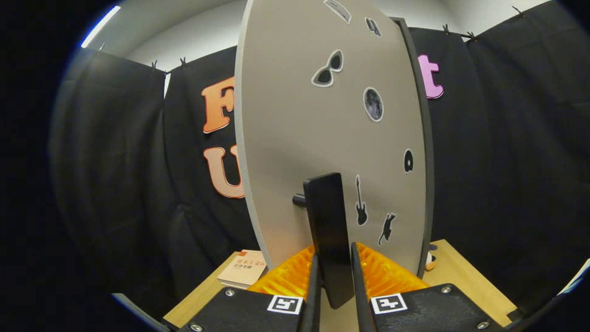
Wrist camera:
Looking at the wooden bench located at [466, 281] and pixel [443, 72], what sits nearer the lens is the wooden bench located at [466, 281].
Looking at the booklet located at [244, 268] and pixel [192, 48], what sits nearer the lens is the booklet located at [244, 268].
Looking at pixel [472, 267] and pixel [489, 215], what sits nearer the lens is pixel [472, 267].
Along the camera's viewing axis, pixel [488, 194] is 75.1 cm out.
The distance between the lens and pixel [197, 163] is 95.8 cm.
